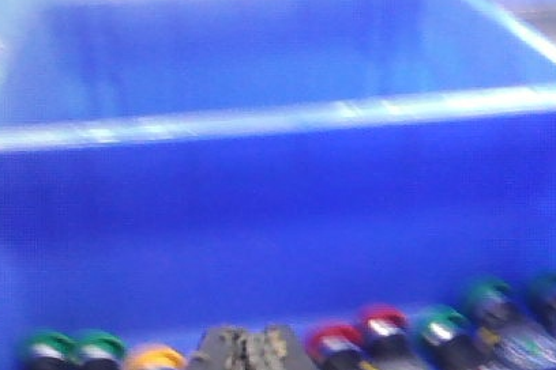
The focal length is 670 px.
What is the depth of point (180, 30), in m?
0.695
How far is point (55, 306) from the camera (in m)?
0.451
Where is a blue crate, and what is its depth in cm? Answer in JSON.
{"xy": [225, 52], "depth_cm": 71.3}
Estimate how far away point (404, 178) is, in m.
0.433
